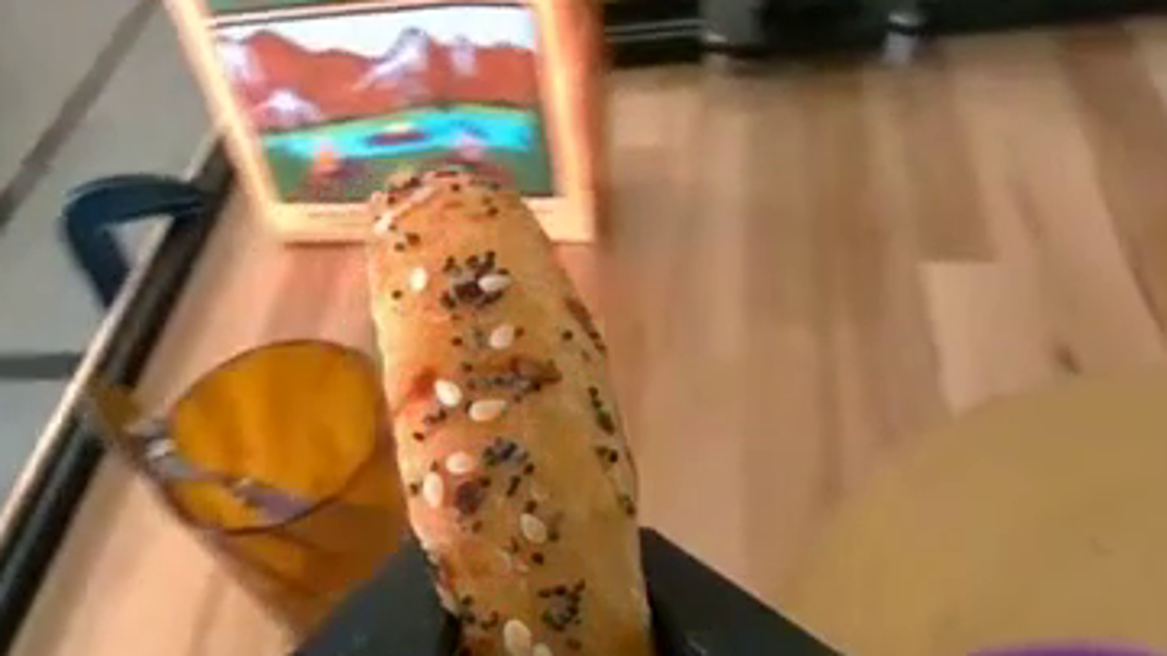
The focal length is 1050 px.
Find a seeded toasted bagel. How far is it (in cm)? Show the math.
Location: (518, 466)
Endpoints: (436, 581), (638, 553)
Apparent size = sqrt((638 - 436)^2 + (581 - 553)^2) = 204 px
Actual size: about 1.7 cm
Distance = focal length * actual size / apparent size = 1050 * 1.7 / 204 = 8.8 cm
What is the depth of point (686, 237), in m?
0.563
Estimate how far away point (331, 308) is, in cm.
58.9
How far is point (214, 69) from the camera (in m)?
0.547
